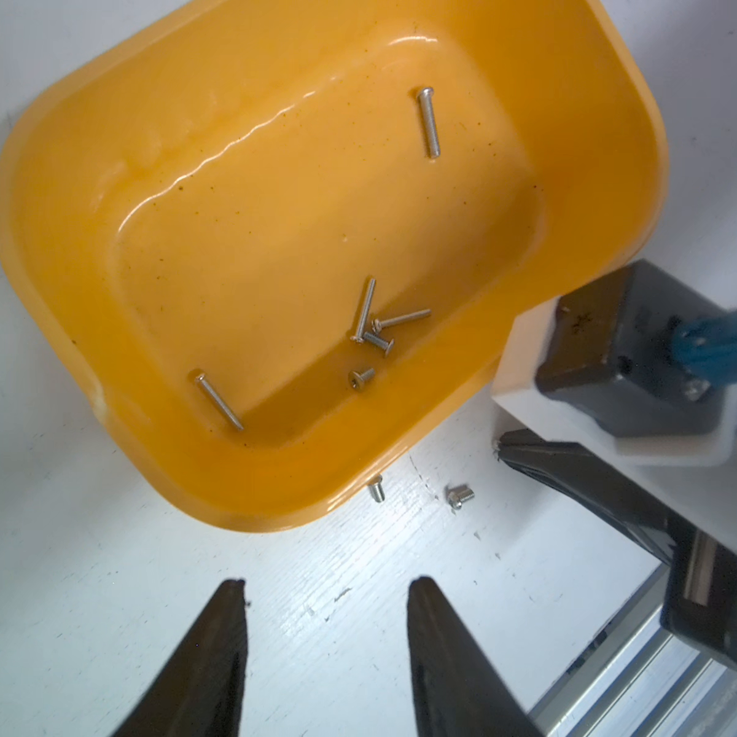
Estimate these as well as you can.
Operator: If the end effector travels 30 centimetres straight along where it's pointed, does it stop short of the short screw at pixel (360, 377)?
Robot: no
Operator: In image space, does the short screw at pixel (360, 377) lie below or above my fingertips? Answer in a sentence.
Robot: In the image, the short screw at pixel (360, 377) is above the fingertips.
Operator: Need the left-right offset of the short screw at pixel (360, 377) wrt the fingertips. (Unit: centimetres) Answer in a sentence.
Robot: The lateral offset of the short screw at pixel (360, 377) from the gripper fingertips is 1.4 centimetres right.
